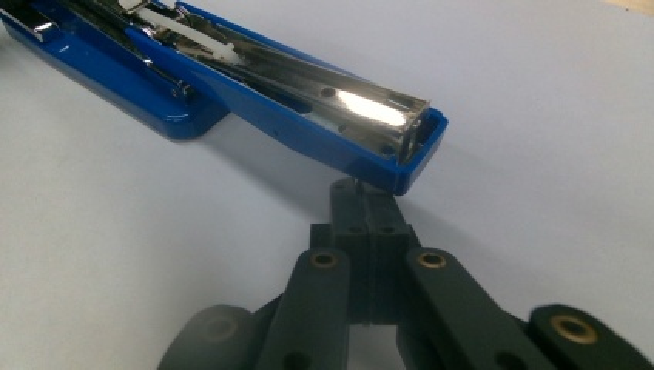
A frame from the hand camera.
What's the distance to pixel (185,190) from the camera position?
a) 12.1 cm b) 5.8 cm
a) 12.1 cm
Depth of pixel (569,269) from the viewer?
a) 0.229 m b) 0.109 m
b) 0.109 m
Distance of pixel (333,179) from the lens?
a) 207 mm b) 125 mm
b) 125 mm
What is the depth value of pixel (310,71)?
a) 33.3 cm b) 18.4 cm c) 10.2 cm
c) 10.2 cm
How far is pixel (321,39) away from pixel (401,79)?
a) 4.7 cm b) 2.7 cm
a) 4.7 cm
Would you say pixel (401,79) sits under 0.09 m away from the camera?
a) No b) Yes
a) No
